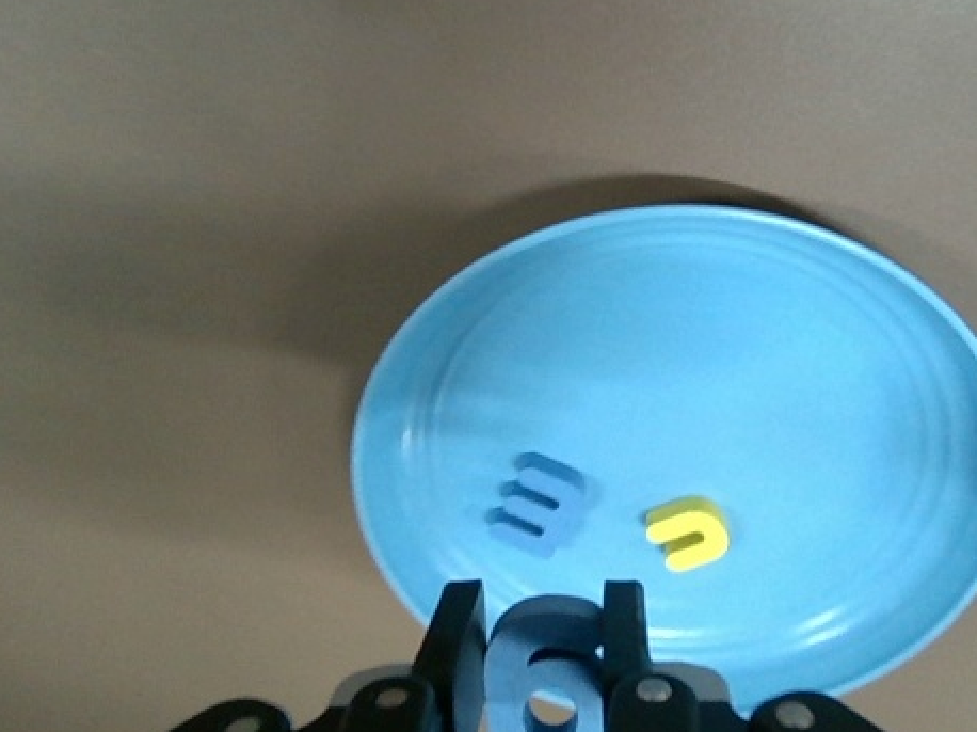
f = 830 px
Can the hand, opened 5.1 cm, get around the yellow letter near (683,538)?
yes

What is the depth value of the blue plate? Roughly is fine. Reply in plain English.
The camera depth at the blue plate is 24 cm.

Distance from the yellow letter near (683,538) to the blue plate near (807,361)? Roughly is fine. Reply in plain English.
The blue plate and the yellow letter near (683,538) sit about 8 cm from each other.

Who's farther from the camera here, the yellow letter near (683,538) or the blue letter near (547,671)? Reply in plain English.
Out of the yellow letter near (683,538) and the blue letter near (547,671), the one further from the camera is the yellow letter.

